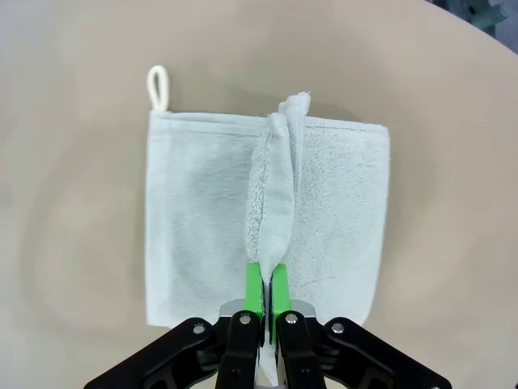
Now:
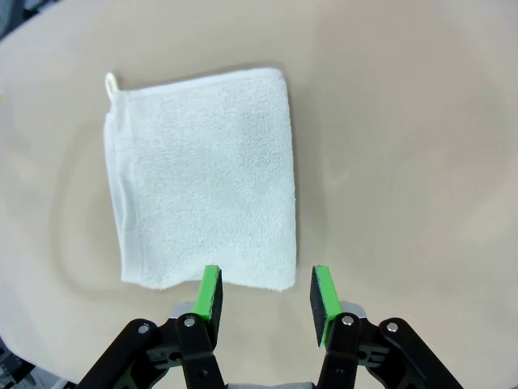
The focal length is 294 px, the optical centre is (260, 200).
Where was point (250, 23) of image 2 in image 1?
[341, 65]
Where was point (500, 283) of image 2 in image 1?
[479, 326]
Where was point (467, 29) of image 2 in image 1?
[497, 119]
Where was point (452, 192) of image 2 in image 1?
[464, 253]
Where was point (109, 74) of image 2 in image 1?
[158, 68]
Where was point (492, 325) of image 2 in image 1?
[467, 360]
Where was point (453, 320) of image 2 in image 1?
[442, 357]
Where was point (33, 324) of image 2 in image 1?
out of view
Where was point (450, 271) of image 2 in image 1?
[449, 317]
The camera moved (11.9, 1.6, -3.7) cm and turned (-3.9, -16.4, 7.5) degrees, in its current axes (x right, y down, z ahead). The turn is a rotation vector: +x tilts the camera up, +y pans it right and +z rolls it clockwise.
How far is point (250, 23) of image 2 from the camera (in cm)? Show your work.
Same point in image 1: (341, 65)
Lens distortion: too large to triangulate
Estimated depth: about 22.5 cm
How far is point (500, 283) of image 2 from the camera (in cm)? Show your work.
Same point in image 1: (479, 326)
Lens distortion: too large to triangulate
Estimated depth: about 23.7 cm
